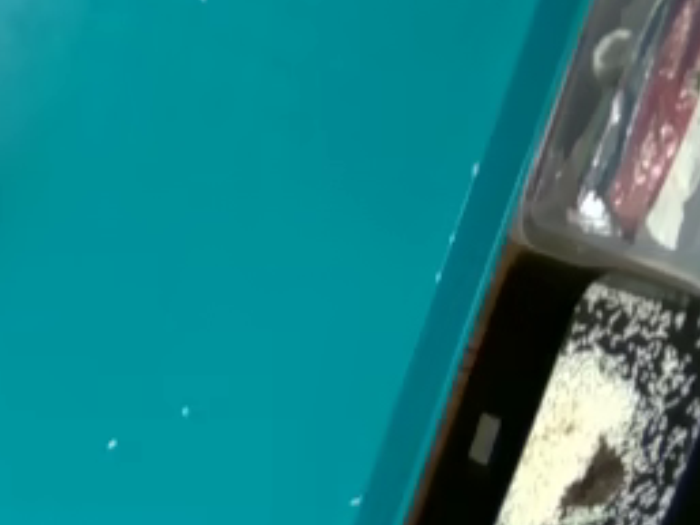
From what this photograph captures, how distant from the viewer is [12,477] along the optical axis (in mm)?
284

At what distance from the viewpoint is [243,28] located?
0.303m

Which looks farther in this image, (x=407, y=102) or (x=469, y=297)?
(x=469, y=297)

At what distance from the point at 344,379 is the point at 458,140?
0.368 feet

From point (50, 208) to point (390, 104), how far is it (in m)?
0.148

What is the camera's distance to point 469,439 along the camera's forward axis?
1.436 ft

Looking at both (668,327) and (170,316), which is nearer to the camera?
(170,316)

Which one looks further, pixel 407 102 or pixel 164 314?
pixel 407 102

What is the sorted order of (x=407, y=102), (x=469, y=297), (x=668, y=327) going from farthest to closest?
(x=668, y=327) > (x=469, y=297) > (x=407, y=102)

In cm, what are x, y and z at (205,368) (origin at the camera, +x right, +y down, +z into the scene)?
(-5.5, 4.0, 32.9)

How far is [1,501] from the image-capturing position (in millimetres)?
284

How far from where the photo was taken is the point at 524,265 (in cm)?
43.7

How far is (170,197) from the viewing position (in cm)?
29.9

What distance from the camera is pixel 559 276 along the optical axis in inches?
16.86

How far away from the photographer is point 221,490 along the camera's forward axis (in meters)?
0.351

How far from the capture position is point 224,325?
1.082ft

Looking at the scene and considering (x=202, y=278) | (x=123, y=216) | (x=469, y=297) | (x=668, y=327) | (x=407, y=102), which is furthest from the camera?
(x=668, y=327)

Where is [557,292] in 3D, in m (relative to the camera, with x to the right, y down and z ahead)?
(0.091, 0.014, 0.423)

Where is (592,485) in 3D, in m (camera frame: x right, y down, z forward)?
(0.135, 0.128, 0.531)

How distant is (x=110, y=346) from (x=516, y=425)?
0.205 meters

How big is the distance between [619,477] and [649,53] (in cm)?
26.4

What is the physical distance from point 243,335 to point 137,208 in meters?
0.072

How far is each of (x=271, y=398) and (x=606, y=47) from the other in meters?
0.216
